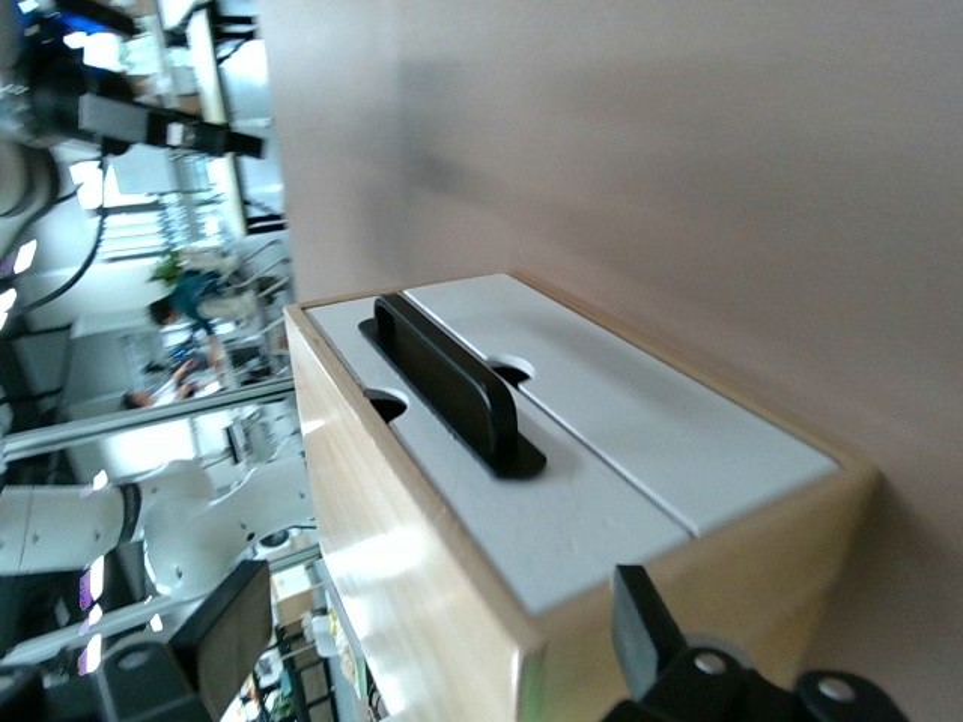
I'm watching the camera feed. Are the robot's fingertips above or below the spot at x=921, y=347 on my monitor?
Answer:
below
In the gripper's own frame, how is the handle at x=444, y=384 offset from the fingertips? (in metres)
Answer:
left by 0.010 / up by 0.029 / forward by 0.164
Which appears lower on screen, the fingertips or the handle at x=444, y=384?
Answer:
the fingertips
